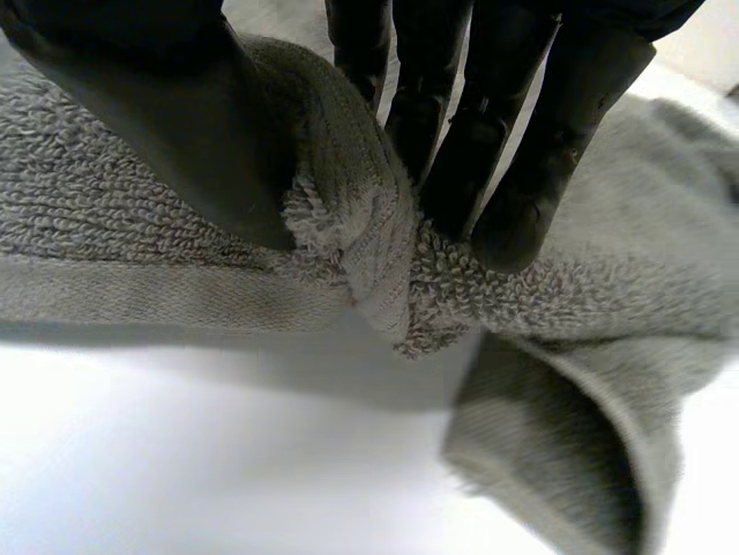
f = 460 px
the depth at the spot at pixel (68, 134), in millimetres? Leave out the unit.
137
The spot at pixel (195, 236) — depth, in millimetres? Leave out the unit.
142
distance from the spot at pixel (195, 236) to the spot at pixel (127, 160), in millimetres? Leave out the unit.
32
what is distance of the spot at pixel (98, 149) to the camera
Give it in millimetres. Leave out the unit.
139
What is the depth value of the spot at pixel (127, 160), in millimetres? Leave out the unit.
140
